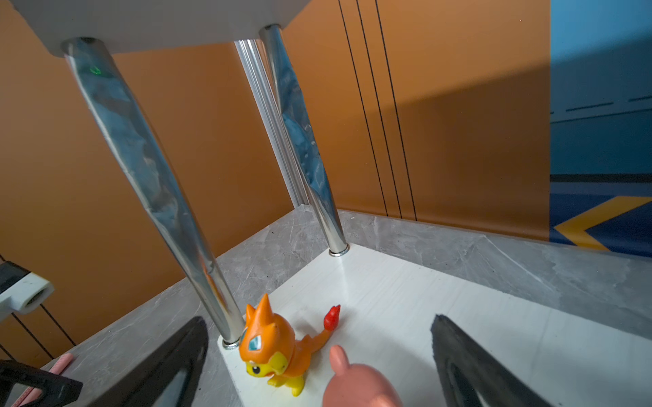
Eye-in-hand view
[request] Is the chrome post at x=159, y=197 right of the gripper or left of it?
[reply] To center on the chrome post at x=159, y=197, the arm must translate left.
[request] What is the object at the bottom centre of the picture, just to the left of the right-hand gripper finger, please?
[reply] A pink toy figurine, partly in view.
[request] Still short of the chrome post at x=159, y=197 after the jaws advance 0.2 m straight ahead? (Y/N)
[reply] N
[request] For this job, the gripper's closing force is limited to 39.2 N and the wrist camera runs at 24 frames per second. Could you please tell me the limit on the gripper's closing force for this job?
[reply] The gripper's closing force is limited to 39.2 N.
[request] how far is the orange figurine at x=272, y=342 in front of gripper along the direction its pointing
Roughly is fine.
[reply] In the pointing direction, the distance still to close between the jaws and the orange figurine at x=272, y=342 is 0.04 m.
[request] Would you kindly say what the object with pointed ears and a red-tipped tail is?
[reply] It is a small toy figurine of a cartoon-like creature.
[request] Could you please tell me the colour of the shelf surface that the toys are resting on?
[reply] The shelf surface is white.
